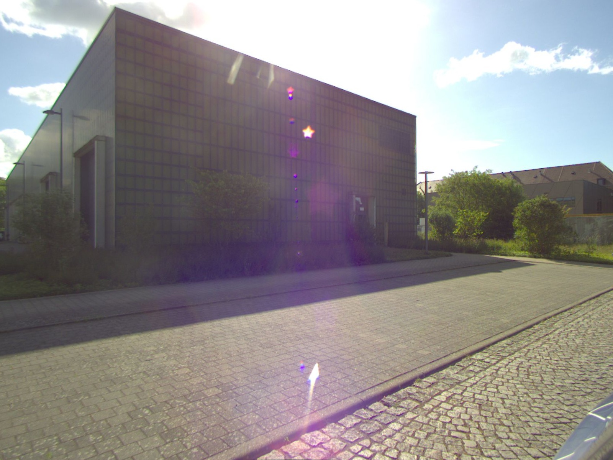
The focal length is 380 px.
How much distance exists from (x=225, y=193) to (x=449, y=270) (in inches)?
328

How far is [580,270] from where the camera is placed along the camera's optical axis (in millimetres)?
14099

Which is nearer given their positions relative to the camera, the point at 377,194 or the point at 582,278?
the point at 582,278

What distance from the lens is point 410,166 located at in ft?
99.6

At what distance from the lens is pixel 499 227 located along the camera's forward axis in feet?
112

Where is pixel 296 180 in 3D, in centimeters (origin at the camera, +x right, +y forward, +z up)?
(-61, 2232, 280)

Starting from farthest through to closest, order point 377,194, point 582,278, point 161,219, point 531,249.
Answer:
point 377,194, point 531,249, point 161,219, point 582,278

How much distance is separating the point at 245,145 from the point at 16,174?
1746 inches

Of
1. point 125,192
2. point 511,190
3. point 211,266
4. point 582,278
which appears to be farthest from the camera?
point 511,190

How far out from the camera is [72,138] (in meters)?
21.7

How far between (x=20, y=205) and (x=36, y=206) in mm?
708

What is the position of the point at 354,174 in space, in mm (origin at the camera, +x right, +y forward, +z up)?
(3234, 25777, 3618)

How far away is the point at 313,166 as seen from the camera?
23265mm

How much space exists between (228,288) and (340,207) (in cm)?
1653

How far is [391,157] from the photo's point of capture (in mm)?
28530

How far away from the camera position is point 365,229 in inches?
840

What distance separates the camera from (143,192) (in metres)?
16.3

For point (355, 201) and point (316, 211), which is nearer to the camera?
point (316, 211)

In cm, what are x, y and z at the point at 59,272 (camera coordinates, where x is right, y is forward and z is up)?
(-608, 921, -100)

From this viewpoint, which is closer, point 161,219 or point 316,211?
point 161,219

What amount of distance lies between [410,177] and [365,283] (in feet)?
71.2

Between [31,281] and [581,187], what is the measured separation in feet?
264

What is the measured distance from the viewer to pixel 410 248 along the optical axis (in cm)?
2156
